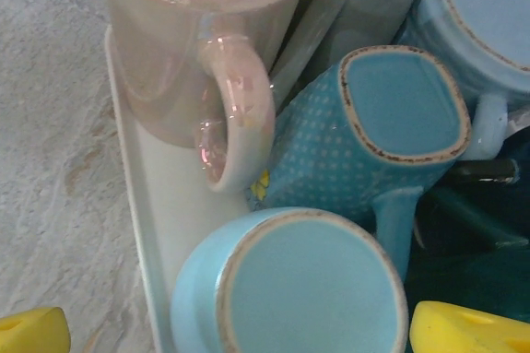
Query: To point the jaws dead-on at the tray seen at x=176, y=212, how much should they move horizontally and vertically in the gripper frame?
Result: Left 3.5 centimetres / down 3.1 centimetres.
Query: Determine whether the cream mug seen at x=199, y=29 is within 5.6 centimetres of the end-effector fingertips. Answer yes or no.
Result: No.
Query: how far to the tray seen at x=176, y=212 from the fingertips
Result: 12.3 centimetres.
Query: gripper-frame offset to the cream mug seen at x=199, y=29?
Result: Left 1.4 centimetres / up 6.8 centimetres / forward 7.1 centimetres.
